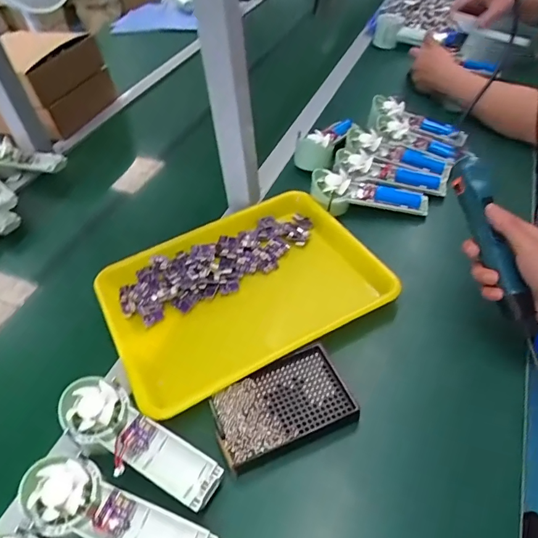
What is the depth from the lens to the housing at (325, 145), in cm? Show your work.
Opposite edges: (296, 144), (352, 125)
Actual span across the view ≈ 10.5 cm
Span in the image = √((352 − 296)² + (144 − 125)²) = 59 px
Focal length ≈ 430 px
Depth = focal length × actual span / span in the image = 430 × 10.5 / 59 = 76.5 cm
